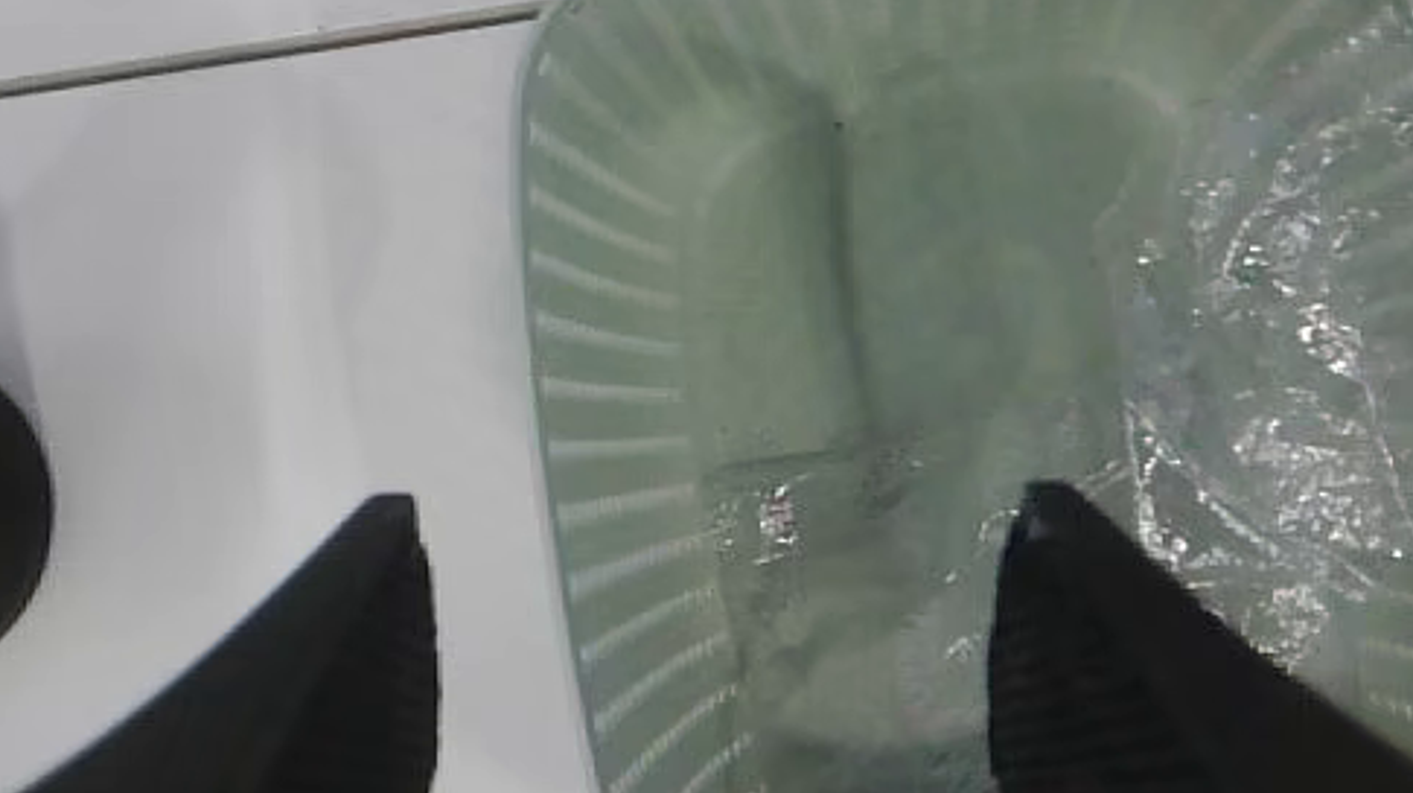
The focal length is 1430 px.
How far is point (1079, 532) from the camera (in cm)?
10.7
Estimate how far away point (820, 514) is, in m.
0.318
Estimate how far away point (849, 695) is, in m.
0.312
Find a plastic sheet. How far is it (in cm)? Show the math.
Position in the image: (1300, 371)
Endpoints: (723, 561), (1395, 368)
Span in the image = sqrt((1395 - 723)**2 + (561 - 368)**2) = 699 px
Real span ~ 14.3 cm
Distance from the camera = focal length * real span / span in the image = 1430 * 14.3 / 699 = 29.3 cm
